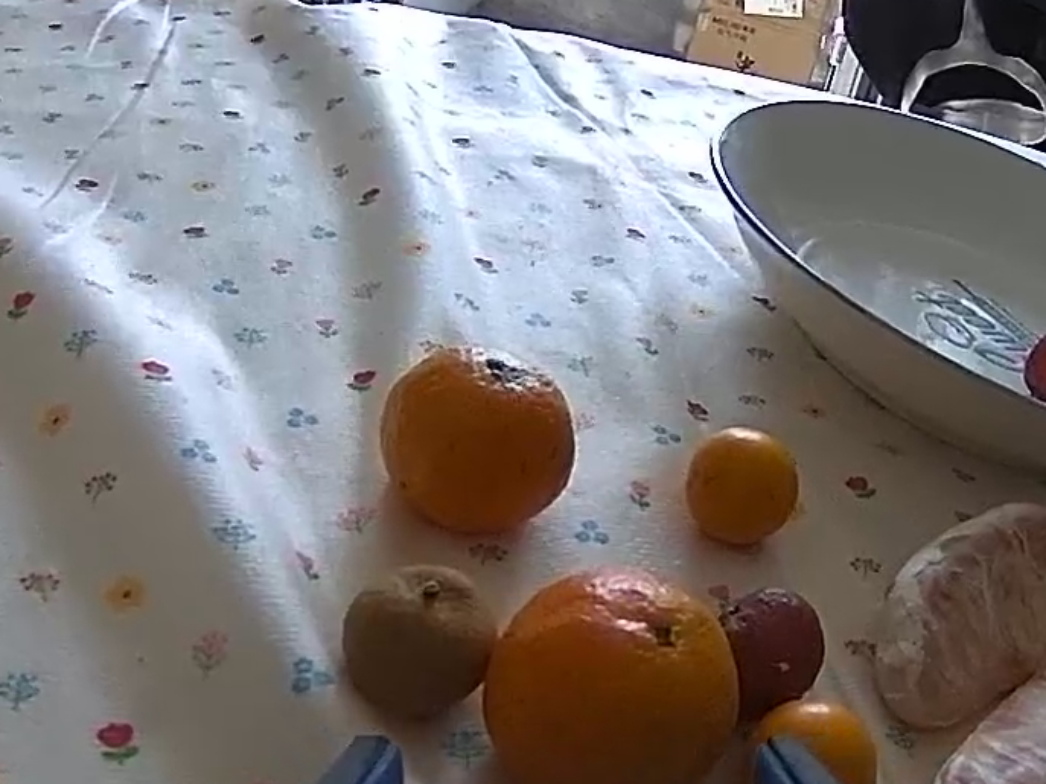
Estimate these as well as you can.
A list of the two items meant to run from left to right was accidentally written right to left. Which item heads that mistaken list, the dark red fruit at (x=771, y=649) or the brown fruit at (x=422, y=640)?
=> The dark red fruit
Which direction, left or right, would the dark red fruit at (x=771, y=649) need to go to end up on the other side of the brown fruit at (x=422, y=640) as seen by the camera?
=> Left
